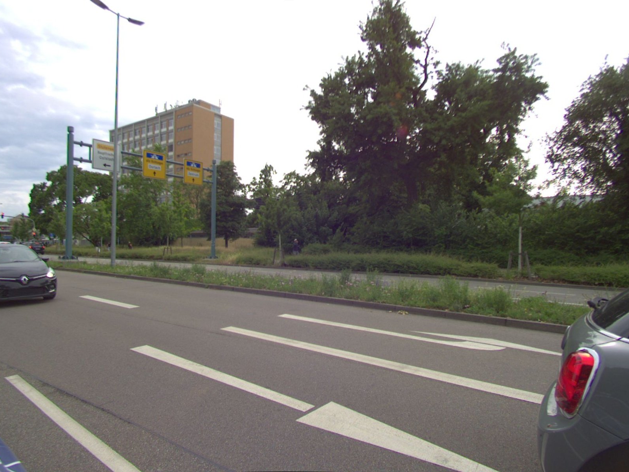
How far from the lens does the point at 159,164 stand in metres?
26.1

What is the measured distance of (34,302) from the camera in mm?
9407

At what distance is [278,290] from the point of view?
1029cm

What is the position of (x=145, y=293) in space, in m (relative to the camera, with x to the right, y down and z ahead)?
(-4.83, 1.59, 10.92)

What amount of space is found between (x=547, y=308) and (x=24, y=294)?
11.4 metres

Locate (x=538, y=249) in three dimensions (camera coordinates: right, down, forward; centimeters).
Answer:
(1251, 76, 2281)

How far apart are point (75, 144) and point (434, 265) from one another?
808 inches

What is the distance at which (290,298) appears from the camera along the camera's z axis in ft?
31.4

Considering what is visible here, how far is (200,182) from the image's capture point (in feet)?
95.3

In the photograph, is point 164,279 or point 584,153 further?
point 584,153

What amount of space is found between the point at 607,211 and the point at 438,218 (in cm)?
845

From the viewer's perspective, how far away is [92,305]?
8846 millimetres

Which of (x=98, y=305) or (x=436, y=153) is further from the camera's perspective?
(x=436, y=153)

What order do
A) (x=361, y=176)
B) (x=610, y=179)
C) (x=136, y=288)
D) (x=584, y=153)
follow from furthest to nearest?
(x=361, y=176) → (x=584, y=153) → (x=610, y=179) → (x=136, y=288)

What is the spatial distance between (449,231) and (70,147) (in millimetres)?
23171

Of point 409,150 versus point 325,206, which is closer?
point 409,150

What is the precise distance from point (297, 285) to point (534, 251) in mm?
17265

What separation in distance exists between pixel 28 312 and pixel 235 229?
3812 centimetres

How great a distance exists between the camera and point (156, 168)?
25.9m

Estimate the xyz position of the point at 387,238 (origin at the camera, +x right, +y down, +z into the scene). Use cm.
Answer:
(532, 20, 2922)

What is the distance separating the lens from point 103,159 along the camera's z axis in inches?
902

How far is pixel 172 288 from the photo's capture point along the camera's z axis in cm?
1213

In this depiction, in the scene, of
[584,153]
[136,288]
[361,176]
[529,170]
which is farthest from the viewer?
[361,176]
